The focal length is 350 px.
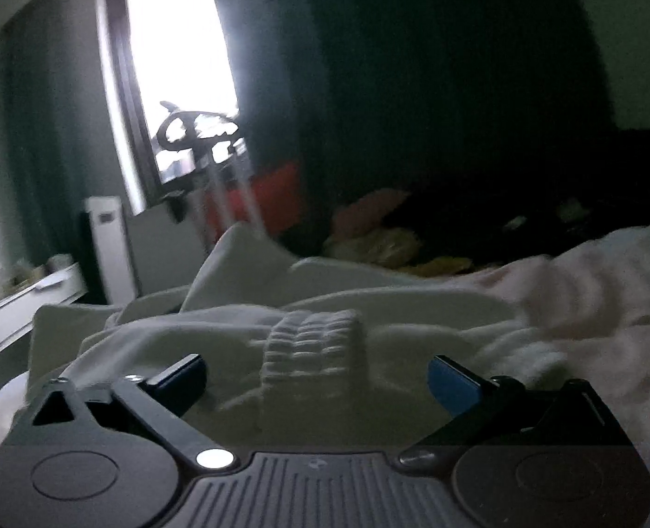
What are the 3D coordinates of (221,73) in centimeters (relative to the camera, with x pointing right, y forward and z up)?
(-46.3, 135.6, 87.1)

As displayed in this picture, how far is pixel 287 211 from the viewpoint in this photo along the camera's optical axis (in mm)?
1082

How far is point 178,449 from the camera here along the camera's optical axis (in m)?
0.059

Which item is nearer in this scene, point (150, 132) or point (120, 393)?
point (120, 393)

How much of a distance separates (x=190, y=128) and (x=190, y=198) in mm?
700

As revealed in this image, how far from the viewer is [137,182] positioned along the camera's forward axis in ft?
4.994

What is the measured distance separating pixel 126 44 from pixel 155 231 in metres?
1.046

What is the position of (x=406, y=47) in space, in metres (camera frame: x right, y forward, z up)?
(0.325, 1.150, 0.857)

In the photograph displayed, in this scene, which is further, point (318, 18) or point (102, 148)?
point (102, 148)

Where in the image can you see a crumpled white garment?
(315, 337)

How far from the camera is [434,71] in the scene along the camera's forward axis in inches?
45.76

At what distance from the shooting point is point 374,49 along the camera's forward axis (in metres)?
1.166

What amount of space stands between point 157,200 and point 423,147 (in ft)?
4.149

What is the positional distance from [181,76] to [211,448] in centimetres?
175.6

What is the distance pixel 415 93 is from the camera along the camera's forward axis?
1.194 metres

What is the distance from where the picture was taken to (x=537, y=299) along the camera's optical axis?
0.925 feet

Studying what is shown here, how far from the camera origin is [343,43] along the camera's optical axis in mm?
1168

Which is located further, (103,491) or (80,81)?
(80,81)
